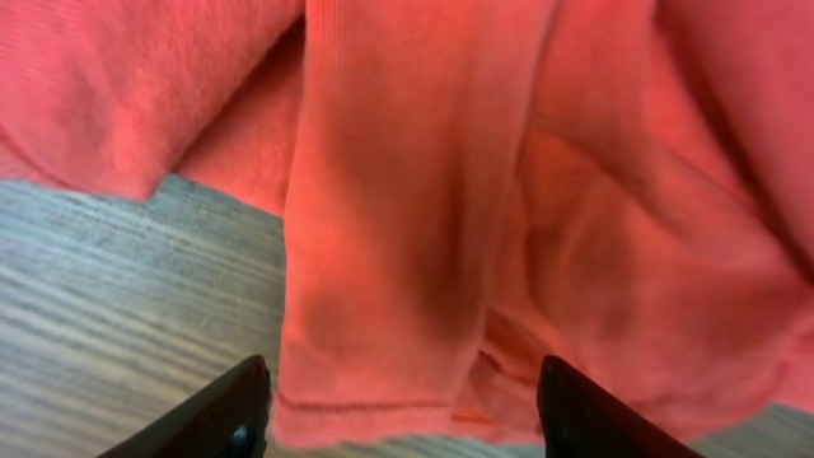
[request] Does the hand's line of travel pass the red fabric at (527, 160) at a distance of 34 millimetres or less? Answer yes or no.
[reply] No.
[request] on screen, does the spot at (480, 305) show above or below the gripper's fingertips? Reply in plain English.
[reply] In the photo, the spot at (480, 305) is above the gripper's fingertips.
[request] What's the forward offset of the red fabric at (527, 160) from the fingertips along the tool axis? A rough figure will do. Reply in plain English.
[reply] Roughly 38 millimetres.
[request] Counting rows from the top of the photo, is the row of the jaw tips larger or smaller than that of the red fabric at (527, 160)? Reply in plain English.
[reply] The row number is larger for the jaw tips.
